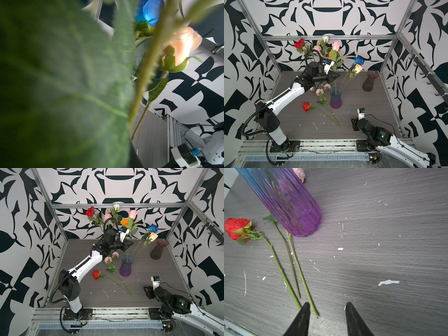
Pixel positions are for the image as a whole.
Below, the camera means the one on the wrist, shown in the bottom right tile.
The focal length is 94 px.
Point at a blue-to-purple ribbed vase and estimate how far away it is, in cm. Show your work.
Location: (289, 201)
Edge pixels: (266, 206), (299, 179)
Span in pixels = √((299 − 266)² + (206 − 179)²) = 43 px
Actual span ≈ 8.3 cm
Distance from the camera = focal length × actual span / span in pixels = 94 × 8.3 / 43 = 18.1 cm
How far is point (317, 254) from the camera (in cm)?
23.8
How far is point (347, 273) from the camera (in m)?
0.199
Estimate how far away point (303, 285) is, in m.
0.222
